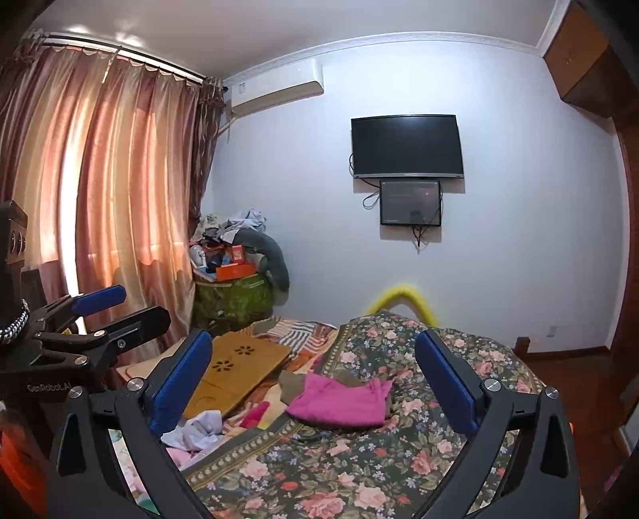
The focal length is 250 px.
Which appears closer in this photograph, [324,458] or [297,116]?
[324,458]

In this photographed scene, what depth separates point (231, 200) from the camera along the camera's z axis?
6.778 feet

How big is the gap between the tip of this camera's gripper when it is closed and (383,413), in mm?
479

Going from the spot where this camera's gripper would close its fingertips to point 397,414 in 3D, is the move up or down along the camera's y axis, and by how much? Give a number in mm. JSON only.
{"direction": "down", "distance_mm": 298}

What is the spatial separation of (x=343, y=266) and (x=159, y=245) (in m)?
1.356

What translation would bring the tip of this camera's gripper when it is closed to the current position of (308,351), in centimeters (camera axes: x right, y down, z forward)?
(-1.9, 34.3, 91.4)

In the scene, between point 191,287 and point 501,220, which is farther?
point 191,287

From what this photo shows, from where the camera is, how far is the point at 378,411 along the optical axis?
0.476 metres

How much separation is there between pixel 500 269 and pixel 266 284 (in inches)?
67.15

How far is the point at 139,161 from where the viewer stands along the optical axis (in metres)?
1.366

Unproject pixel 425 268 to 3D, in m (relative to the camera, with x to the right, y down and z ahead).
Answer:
(0.746, 0.023, 1.508)

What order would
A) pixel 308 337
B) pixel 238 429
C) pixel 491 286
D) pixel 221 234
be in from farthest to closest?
pixel 221 234 > pixel 491 286 > pixel 308 337 > pixel 238 429

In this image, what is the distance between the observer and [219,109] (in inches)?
76.37

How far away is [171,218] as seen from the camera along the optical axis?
160.9 cm

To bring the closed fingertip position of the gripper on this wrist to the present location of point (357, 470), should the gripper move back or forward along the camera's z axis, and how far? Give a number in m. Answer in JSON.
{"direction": "forward", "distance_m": 0.181}

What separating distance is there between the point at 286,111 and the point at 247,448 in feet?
6.915

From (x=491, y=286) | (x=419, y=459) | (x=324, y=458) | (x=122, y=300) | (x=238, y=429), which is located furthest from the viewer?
(x=491, y=286)

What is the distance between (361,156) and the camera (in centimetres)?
149.3

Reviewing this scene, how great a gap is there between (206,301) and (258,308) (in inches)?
15.59

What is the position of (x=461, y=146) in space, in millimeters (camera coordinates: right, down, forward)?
(979, -778, 1267)

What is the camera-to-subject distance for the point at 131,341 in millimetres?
102

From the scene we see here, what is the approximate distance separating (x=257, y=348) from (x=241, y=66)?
2.317 meters

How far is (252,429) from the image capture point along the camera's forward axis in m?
0.455

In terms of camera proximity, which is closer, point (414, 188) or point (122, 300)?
point (122, 300)

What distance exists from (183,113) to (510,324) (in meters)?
3.116

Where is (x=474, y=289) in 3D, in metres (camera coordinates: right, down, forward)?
(1.080, 0.159, 1.386)

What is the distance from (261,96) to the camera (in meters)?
1.634
